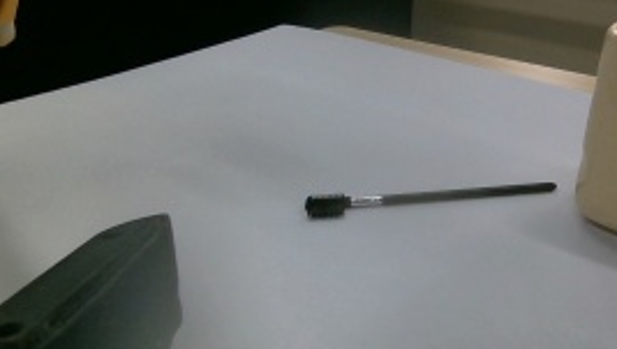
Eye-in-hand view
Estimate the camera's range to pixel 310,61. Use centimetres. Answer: About 59.0 cm.
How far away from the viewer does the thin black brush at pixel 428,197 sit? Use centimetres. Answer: It's 31.6 cm away.
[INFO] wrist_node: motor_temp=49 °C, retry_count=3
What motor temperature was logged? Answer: The logged motor temperature was 49 °C.
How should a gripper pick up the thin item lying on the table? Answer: Close gently around the middle of its slim handle, keeping clear of the bristly end.
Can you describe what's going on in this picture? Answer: A slim dark brush with a bristly head lies on a pale, flat surface. A dark grey gripper finger pokes in at the lower left, and part of a cream-coloured object shows at the right edge. The background beyond the surface is mostly dark.
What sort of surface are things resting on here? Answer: A plain, pale grey-white tabletop
